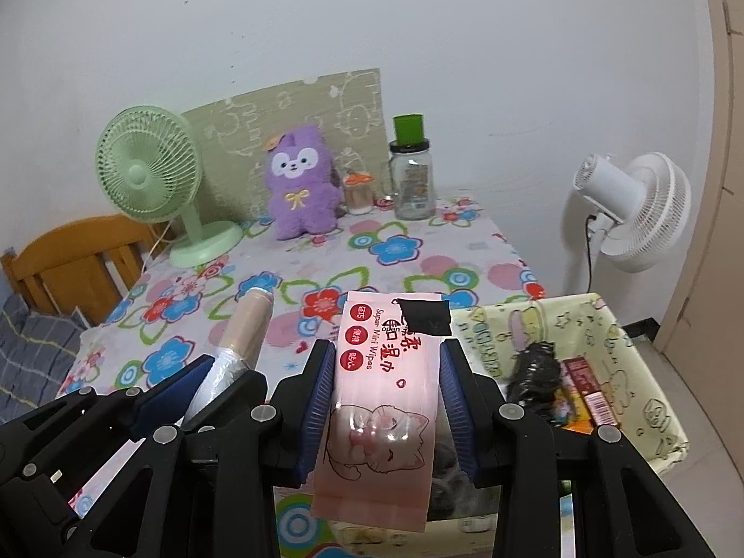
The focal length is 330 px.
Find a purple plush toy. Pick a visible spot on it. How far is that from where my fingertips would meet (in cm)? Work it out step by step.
Where the fingertips would meet: pixel (388, 357), depth ≈ 12.9 cm
Purple plush toy: pixel (302, 202), depth ≈ 57.8 cm
Ahead = object depth − fingertip depth = 57.8 − 12.9 = 44.9 cm
Right of the fingertips ≈ -15.0 cm
Down from the fingertips ≈ -14.8 cm
Total distance = √(ahead² + right² + down²) = √(44.9² + (-15.0)² + (-14.8)²) = 49.6 cm
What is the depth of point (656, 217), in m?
0.49
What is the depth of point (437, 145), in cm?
67.5
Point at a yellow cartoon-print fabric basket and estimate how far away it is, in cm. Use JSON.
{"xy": [579, 324], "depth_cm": 23.8}
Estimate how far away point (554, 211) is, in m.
0.77
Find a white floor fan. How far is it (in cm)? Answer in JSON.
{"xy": [643, 200], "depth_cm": 54.3}
